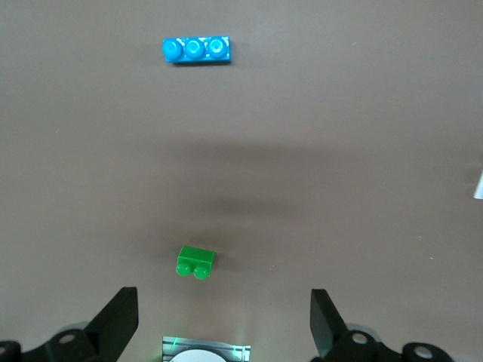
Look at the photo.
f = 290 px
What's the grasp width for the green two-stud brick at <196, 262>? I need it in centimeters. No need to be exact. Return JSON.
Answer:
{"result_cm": 6}
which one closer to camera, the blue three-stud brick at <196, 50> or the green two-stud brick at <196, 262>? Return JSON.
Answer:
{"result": "blue three-stud brick"}
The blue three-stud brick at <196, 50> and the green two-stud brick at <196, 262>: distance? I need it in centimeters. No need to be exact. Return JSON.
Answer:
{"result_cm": 35}
